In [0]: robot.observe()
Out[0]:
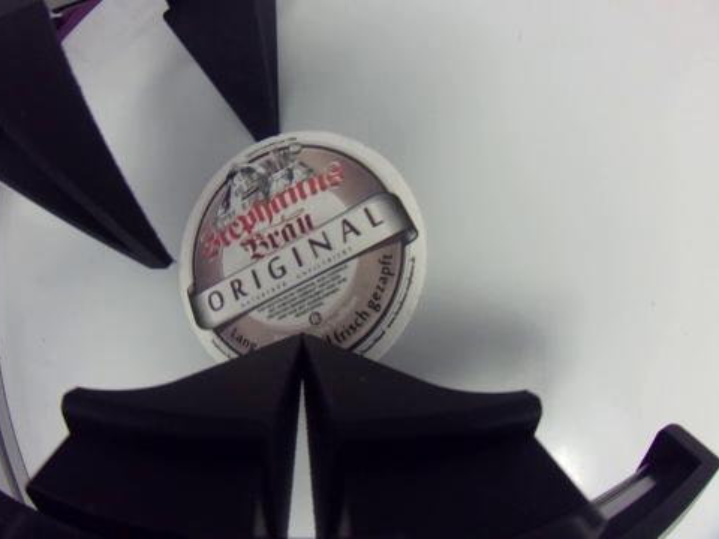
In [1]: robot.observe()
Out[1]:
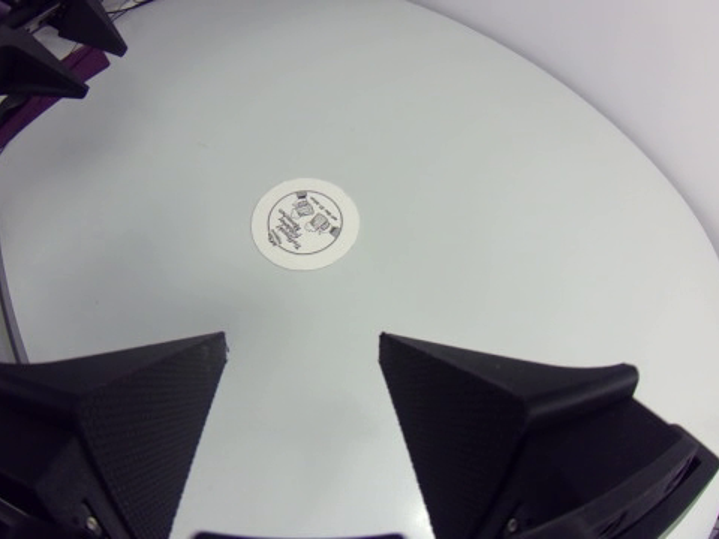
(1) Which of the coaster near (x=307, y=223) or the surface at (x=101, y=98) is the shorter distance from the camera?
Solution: the coaster near (x=307, y=223)
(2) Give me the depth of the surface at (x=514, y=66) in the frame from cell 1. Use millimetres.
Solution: roughly 481 millimeters
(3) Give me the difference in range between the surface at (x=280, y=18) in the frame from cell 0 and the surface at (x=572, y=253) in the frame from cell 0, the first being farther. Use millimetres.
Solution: roughly 49 millimeters
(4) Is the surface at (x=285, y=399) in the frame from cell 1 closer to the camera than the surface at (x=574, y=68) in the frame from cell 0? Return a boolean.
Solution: false
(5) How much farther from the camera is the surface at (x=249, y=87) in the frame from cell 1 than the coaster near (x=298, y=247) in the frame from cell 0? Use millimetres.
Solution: 251 millimeters
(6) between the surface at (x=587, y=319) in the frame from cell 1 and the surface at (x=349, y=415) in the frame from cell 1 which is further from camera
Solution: the surface at (x=587, y=319) in the frame from cell 1
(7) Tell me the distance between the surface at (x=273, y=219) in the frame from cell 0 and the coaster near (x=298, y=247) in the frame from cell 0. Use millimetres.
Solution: roughly 19 millimeters
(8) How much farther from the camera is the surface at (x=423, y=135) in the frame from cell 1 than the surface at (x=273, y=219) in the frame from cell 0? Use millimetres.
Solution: 226 millimeters
